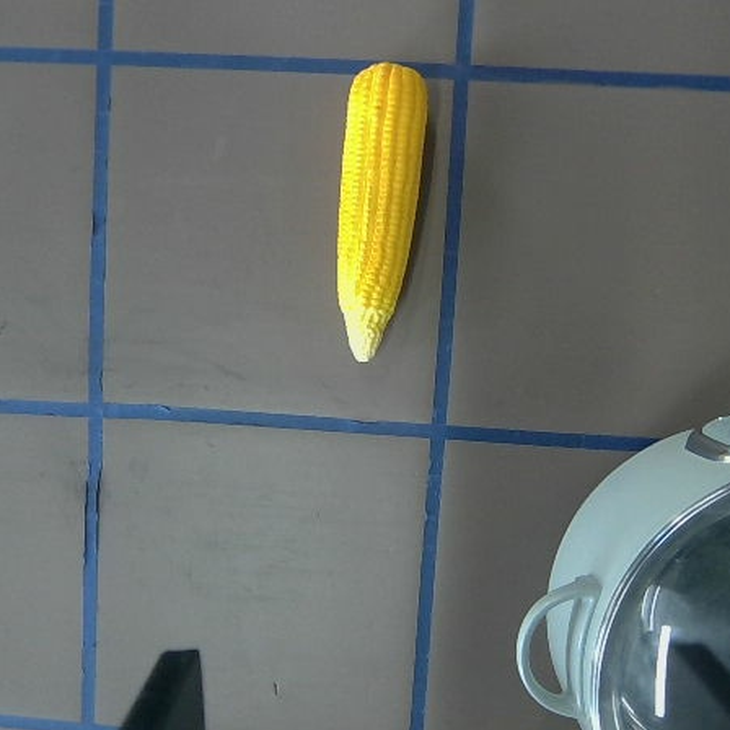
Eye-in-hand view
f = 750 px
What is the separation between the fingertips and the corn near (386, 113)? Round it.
38 cm
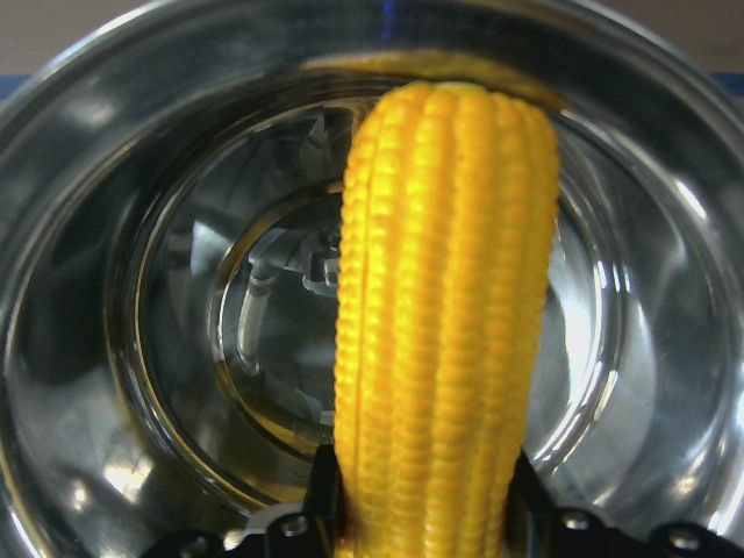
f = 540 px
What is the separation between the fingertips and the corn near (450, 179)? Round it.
9 cm
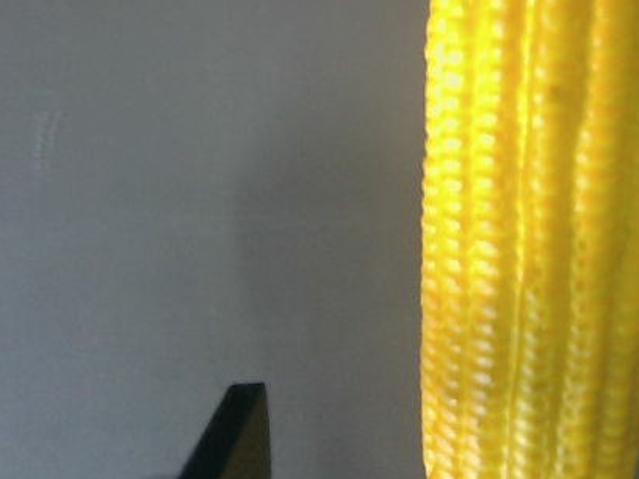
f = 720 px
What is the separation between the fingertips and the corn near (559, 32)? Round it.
8 cm
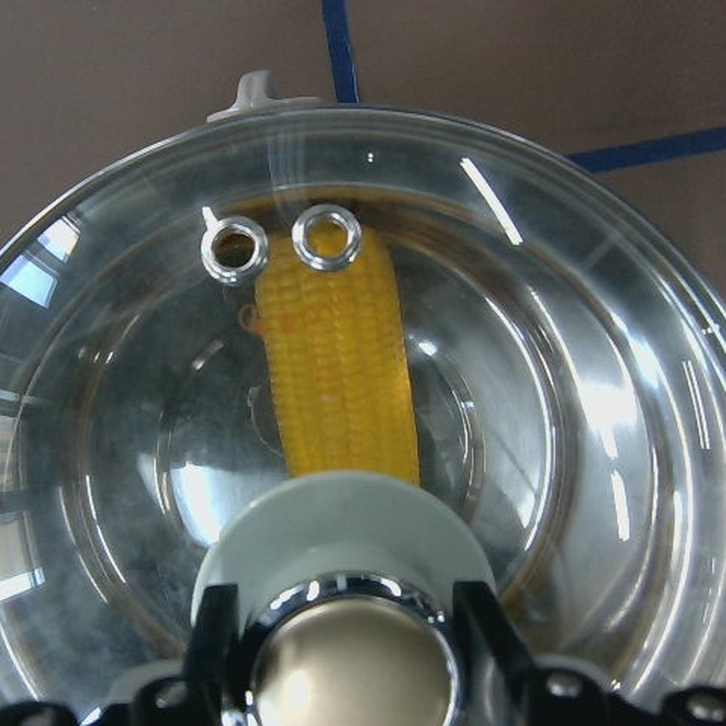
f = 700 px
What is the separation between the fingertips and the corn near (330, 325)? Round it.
10 cm
